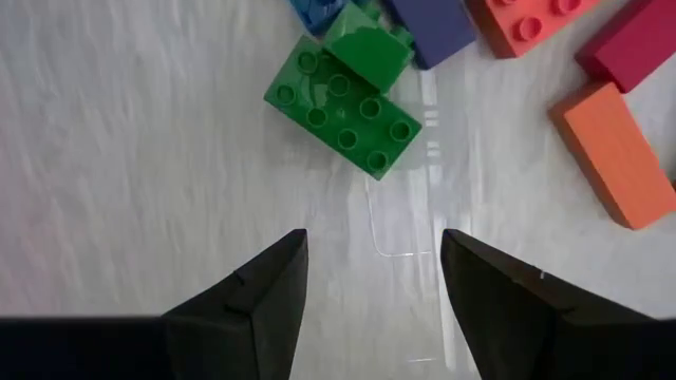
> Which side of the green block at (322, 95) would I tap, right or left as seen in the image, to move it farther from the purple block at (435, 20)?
Right
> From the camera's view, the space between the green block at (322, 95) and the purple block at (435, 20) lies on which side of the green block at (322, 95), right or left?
Right
